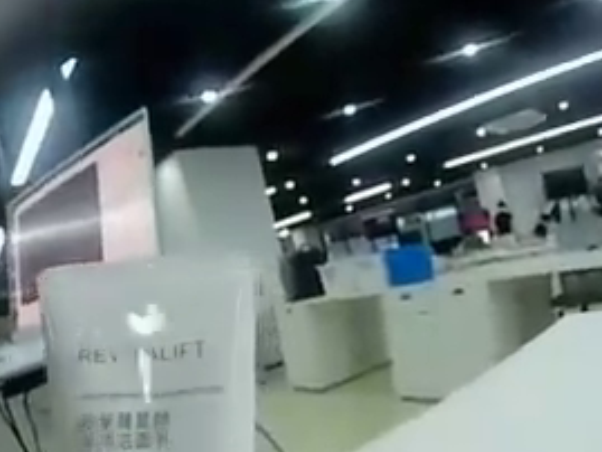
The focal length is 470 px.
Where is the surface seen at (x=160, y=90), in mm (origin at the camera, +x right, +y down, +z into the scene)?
(-1126, -1201, 3857)

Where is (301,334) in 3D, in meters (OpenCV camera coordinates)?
(0.009, 0.825, 3.599)

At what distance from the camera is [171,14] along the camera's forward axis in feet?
9.590

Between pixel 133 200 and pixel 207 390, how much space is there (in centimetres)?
47.8

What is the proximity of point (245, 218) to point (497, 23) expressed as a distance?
322.7 cm

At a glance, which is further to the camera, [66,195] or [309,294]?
[309,294]

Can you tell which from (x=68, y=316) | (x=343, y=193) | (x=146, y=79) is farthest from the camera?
(x=343, y=193)

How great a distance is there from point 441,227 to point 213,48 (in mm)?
3442

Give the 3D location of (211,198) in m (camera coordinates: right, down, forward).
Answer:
(-0.899, -0.292, 4.800)

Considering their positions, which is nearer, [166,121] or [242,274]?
[242,274]

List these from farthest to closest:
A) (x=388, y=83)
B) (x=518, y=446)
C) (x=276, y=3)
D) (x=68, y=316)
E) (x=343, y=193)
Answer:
(x=343, y=193), (x=388, y=83), (x=276, y=3), (x=518, y=446), (x=68, y=316)

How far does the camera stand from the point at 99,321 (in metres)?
0.083

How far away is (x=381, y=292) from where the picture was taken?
3.112 meters

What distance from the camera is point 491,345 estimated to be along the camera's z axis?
2416 mm

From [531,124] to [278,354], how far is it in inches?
163.99

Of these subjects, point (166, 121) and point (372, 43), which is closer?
point (372, 43)

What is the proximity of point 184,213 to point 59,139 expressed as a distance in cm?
144.4

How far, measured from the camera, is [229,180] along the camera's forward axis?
4.977m

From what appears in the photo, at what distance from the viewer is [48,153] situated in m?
4.094

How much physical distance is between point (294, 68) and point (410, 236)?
8.071 feet

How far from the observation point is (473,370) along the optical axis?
8.220 feet

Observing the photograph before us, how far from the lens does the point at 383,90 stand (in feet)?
15.879

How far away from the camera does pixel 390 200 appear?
5.638 meters
